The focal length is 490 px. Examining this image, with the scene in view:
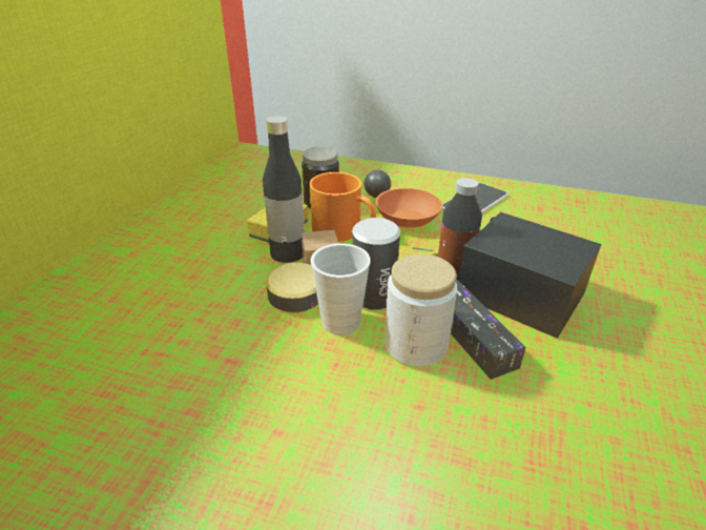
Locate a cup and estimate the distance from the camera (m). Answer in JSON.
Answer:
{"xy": [340, 289], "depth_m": 0.621}

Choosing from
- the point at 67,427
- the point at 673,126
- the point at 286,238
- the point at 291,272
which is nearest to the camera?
the point at 67,427

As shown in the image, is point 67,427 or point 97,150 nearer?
point 67,427

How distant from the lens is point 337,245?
66.7cm

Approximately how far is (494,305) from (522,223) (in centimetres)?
13.8

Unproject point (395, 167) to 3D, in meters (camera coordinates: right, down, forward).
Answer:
(0.099, -0.225, 1.140)

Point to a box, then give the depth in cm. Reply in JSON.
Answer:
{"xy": [528, 271], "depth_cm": 65.2}

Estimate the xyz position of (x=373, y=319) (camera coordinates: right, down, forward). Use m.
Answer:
(0.030, 0.078, 0.706)

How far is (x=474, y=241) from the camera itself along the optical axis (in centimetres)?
70.5

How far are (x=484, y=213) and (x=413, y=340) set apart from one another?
0.45 m

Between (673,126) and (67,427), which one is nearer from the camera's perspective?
(67,427)

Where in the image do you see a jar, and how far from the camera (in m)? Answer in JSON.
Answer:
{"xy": [420, 309], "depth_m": 0.571}

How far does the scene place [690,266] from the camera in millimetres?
817

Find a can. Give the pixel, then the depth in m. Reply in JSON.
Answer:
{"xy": [380, 257], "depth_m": 0.663}

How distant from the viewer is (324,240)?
778mm

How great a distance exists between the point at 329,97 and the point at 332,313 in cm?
79.8

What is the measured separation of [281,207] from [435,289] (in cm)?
30.9

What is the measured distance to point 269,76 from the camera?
1295mm

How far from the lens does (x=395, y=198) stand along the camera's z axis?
96.8cm

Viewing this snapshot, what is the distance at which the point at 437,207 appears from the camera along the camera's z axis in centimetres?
92.7

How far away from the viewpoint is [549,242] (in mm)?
704
